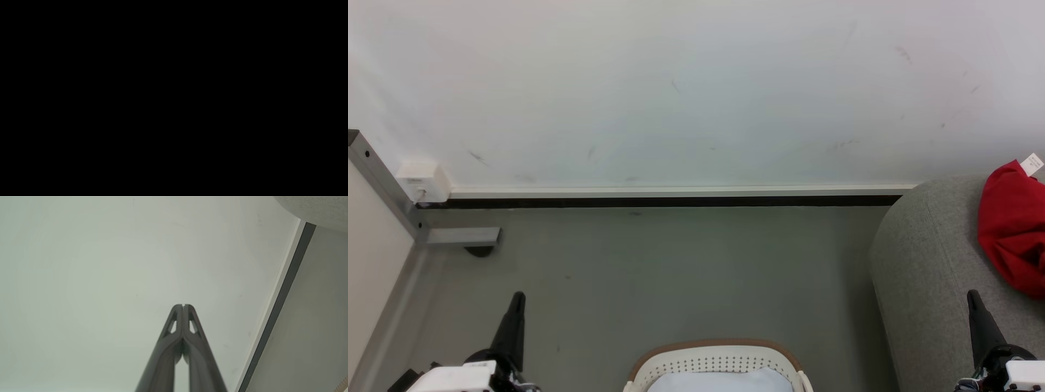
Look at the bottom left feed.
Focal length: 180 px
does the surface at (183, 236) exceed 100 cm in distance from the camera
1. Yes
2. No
2. No
